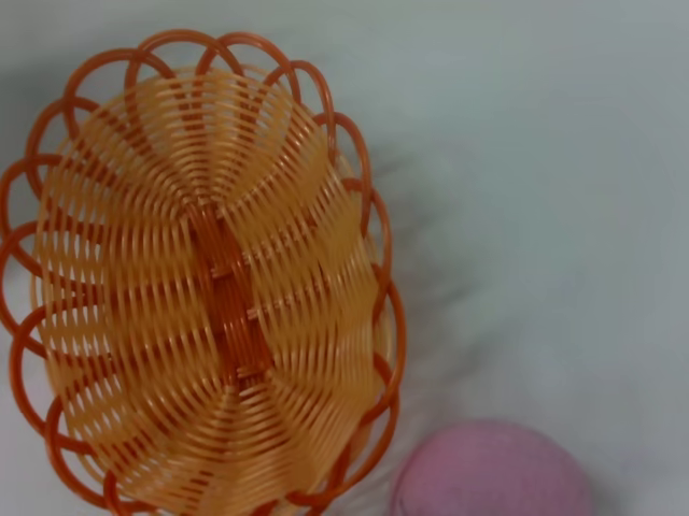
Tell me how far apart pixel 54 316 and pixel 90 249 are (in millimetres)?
28

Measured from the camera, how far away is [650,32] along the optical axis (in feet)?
0.887

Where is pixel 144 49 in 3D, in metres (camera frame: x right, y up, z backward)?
(-0.076, 0.077, -0.241)

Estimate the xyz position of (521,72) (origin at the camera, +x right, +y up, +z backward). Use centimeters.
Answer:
(7.0, 7.7, -27.0)

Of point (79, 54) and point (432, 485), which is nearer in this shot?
point (432, 485)

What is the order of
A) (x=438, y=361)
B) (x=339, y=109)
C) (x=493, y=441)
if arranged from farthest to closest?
1. (x=339, y=109)
2. (x=438, y=361)
3. (x=493, y=441)

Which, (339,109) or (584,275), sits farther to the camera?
(339,109)

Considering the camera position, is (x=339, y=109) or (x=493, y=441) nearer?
(x=493, y=441)

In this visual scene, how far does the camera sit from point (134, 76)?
0.246m

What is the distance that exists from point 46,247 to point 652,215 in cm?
21.3

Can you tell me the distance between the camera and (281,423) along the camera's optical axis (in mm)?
213

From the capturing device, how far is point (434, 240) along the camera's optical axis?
244mm

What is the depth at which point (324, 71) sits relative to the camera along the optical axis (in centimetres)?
28.2

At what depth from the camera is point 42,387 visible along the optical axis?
0.788 feet

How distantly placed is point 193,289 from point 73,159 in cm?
6.4

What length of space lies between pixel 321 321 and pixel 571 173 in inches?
4.37

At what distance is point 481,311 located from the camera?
9.07 inches

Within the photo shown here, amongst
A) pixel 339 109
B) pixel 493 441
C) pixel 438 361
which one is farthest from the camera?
pixel 339 109

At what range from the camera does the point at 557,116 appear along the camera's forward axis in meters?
0.259

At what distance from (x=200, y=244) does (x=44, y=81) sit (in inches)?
4.95

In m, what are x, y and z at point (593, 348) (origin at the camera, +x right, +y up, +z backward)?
(0.081, -0.030, -0.220)

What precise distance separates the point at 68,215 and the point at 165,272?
39 mm

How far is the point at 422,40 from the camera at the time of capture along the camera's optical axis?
0.926 ft
